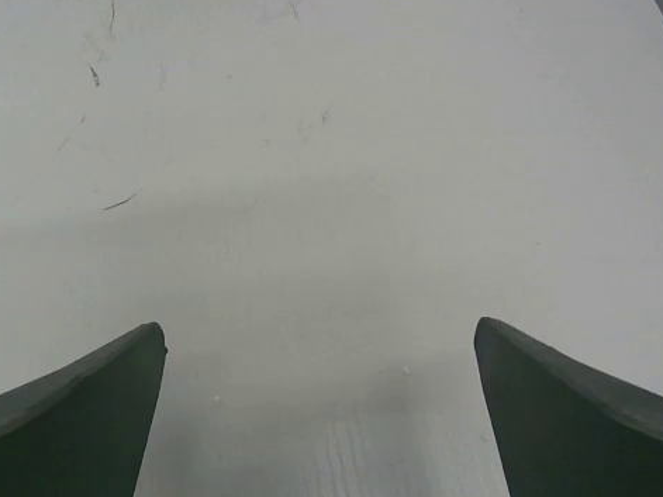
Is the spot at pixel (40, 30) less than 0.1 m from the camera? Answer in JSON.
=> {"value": false}
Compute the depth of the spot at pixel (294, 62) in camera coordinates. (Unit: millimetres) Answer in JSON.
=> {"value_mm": 263}
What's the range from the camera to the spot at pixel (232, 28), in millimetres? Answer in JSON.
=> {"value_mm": 269}
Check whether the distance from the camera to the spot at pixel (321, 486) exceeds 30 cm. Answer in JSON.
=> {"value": false}
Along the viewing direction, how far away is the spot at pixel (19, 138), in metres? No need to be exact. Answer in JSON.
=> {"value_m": 0.23}
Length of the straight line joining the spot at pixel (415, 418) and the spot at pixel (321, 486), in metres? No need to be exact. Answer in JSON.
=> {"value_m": 0.04}
